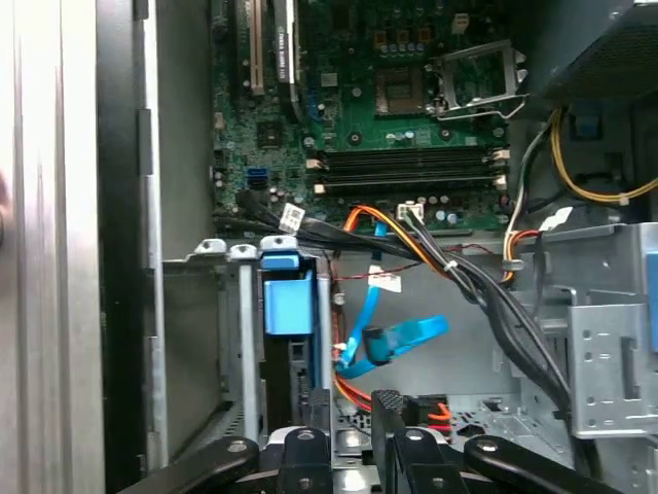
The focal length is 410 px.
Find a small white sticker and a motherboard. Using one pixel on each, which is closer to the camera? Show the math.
Small white sticker: at (389, 282), depth ≈ 29.1 cm
Motherboard: at (348, 103), depth ≈ 34.2 cm
Comparison: 29.1 < 34.2
Closer: small white sticker
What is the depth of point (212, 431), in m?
0.294
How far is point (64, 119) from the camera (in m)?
0.375
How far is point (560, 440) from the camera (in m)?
0.270
